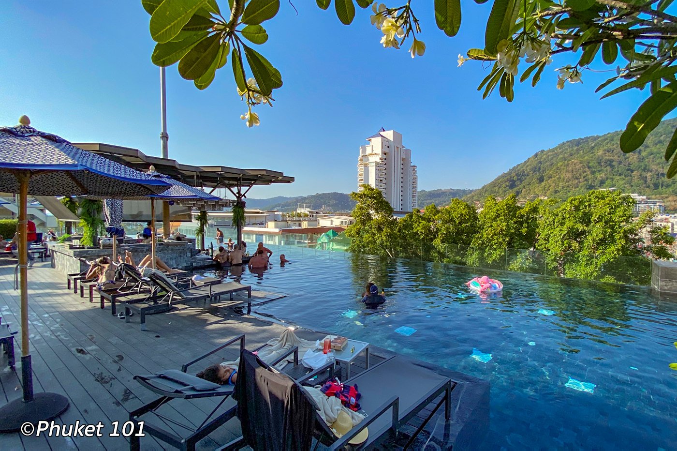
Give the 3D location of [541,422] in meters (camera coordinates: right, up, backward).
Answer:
(2.45, -2.37, -3.65)

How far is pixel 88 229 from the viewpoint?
31.8ft

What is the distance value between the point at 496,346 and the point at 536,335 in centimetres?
142

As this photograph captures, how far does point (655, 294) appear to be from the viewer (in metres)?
10.5

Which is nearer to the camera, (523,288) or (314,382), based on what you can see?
(314,382)

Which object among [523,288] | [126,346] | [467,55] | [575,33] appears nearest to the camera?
[575,33]

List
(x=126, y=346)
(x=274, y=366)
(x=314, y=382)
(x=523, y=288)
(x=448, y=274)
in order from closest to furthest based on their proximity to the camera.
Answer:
(x=314, y=382)
(x=274, y=366)
(x=126, y=346)
(x=523, y=288)
(x=448, y=274)

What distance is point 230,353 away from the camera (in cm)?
421

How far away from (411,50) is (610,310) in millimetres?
11184

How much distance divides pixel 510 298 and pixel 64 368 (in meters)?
10.9

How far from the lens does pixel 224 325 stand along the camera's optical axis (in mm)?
5418

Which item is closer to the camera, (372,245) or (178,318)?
(178,318)

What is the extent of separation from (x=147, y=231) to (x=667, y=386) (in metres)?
16.5

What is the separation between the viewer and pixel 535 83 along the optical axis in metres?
1.38

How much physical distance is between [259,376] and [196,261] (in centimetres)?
1250

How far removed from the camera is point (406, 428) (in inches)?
114

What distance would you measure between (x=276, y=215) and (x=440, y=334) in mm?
68244

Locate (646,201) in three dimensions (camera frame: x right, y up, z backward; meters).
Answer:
(22.34, 1.77, -22.00)

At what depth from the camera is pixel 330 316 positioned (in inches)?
297

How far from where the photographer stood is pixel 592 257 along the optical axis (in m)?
12.8

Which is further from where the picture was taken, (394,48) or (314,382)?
(314,382)

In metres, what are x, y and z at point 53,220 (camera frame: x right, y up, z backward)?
(-18.32, 0.30, -19.52)

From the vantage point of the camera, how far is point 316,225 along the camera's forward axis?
189 ft
